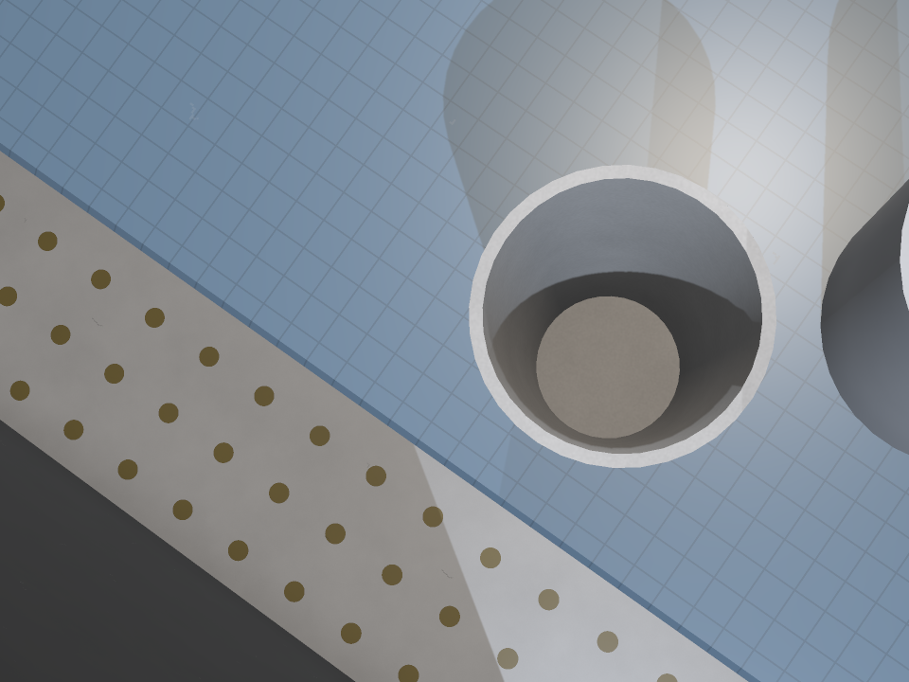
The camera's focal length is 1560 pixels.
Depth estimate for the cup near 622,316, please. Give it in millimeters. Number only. 444
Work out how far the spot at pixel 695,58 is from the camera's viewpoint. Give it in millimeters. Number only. 456
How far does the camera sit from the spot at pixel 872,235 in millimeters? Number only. 382
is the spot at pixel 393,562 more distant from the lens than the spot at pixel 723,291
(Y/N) Y.
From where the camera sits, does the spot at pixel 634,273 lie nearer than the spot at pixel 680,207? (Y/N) N.
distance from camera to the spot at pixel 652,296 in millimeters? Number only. 430
